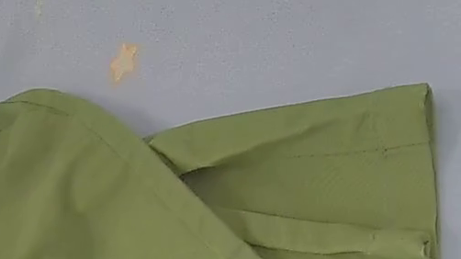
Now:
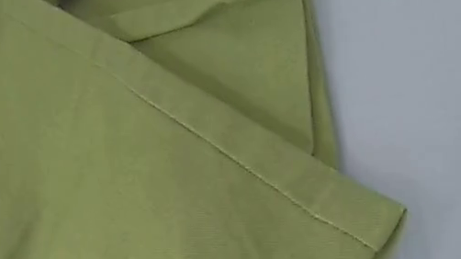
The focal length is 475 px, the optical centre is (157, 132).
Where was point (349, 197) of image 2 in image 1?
out of view
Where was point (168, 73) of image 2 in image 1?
out of view
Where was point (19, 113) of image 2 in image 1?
out of view
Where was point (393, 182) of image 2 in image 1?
out of view
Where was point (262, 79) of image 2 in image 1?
out of view
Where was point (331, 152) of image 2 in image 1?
out of view
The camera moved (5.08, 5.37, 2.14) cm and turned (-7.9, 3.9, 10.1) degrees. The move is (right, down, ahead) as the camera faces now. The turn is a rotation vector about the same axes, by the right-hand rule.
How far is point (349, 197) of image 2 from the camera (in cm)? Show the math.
Same point in image 1: out of view, so can't triangulate
Estimated depth: about 12.5 cm
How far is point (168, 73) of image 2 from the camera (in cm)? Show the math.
Same point in image 1: out of view, so can't triangulate
Estimated depth: about 17.9 cm
